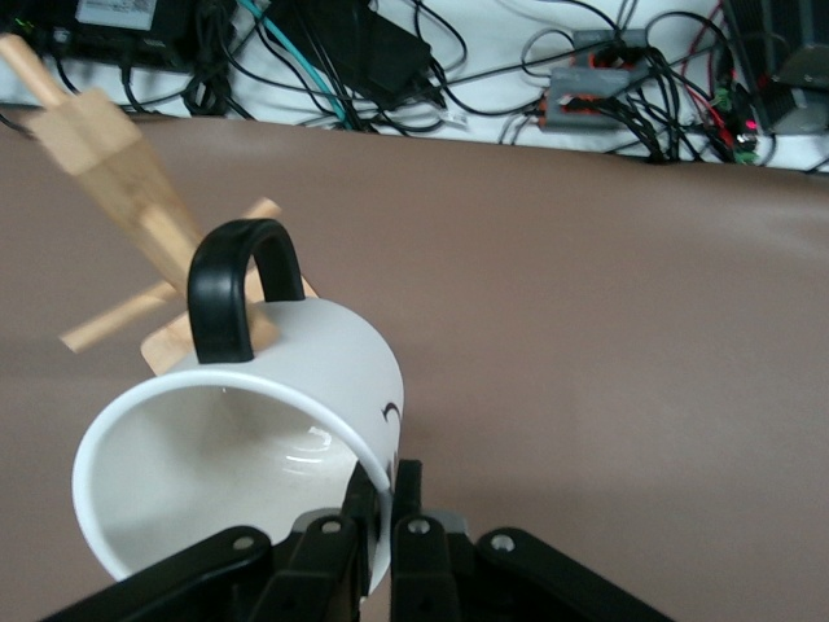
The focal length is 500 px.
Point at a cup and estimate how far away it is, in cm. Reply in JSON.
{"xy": [240, 437], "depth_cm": 20.7}
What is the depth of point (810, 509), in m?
0.497
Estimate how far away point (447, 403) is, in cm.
48.8
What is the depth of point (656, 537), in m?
0.474
